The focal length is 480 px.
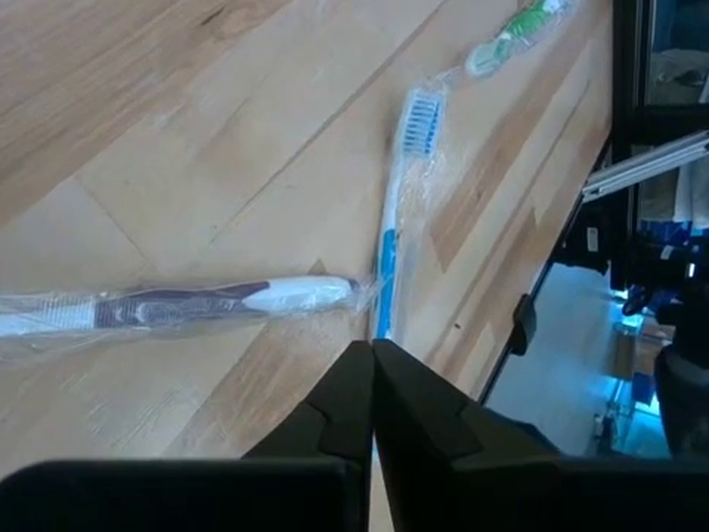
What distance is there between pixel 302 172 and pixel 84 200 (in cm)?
8.2

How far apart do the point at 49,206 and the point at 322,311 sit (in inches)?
4.52

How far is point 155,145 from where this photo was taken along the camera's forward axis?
0.444 ft

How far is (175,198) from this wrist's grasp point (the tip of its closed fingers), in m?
0.08

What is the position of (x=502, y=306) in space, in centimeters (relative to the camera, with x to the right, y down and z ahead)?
(11.9, 3.3, 39.0)

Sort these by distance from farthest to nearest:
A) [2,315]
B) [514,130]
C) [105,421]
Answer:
[514,130] → [105,421] → [2,315]

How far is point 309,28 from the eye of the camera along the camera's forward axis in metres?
0.17

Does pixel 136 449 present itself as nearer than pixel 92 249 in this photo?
No

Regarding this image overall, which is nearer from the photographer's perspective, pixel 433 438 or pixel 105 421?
pixel 433 438

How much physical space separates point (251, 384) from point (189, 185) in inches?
3.19

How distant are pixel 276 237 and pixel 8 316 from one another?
0.09 m

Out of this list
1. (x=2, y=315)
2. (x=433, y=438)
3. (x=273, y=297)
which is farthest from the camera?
(x=273, y=297)

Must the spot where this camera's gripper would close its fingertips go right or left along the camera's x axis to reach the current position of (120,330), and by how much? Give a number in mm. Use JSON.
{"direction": "left", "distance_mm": 72}

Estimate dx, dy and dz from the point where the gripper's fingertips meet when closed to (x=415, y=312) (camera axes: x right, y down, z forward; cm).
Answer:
(3.0, 0.7, 16.7)

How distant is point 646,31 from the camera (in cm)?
50.3

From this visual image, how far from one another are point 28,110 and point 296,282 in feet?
0.33

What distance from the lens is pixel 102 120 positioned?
122 millimetres

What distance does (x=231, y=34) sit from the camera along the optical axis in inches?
5.82

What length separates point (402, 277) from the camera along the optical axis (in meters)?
0.25

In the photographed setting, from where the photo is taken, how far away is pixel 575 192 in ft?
1.62

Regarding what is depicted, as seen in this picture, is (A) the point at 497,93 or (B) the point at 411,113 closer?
(B) the point at 411,113

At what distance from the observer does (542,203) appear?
417 mm

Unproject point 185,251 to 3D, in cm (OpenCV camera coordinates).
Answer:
(-5.4, -0.4, 15.0)

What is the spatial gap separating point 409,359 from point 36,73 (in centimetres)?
10.8

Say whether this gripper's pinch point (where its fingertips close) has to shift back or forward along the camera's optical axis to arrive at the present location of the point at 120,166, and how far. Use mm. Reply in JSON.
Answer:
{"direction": "forward", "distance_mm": 18}

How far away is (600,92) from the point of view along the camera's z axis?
49.6cm

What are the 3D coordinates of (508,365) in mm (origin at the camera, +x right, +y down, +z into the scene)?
(136, 88, 429)
